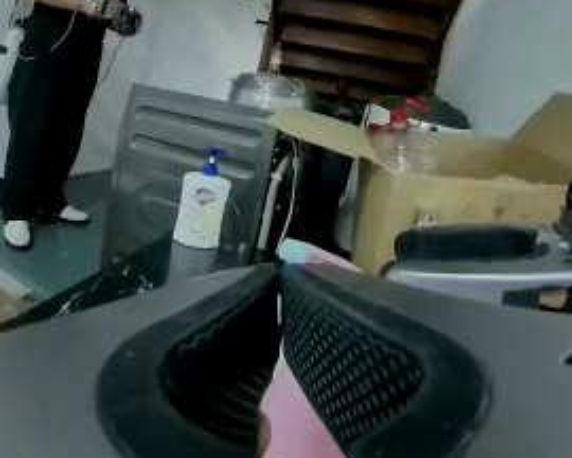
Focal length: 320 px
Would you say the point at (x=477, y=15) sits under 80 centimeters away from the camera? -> No.
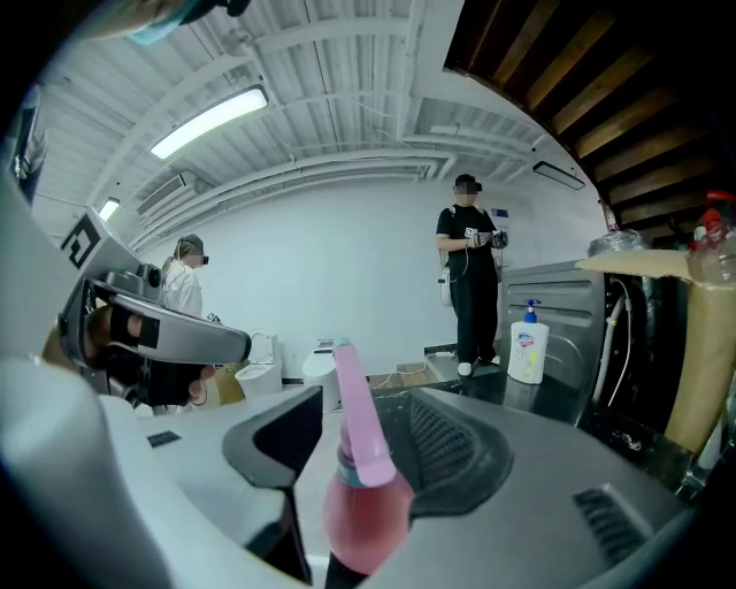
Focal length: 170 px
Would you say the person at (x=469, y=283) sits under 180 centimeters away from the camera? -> Yes.
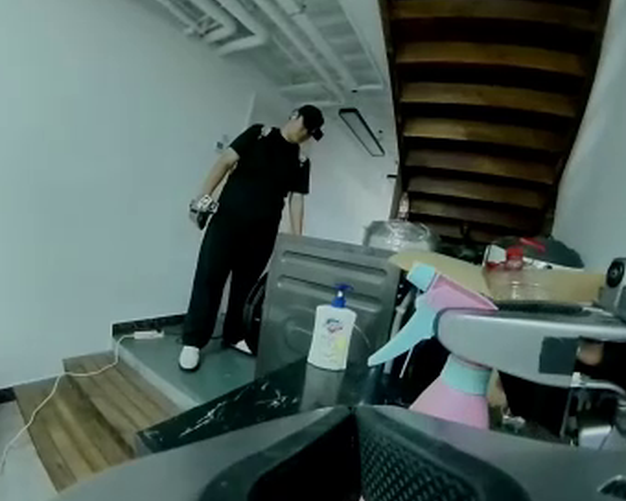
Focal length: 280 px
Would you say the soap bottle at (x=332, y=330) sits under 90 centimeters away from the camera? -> Yes.
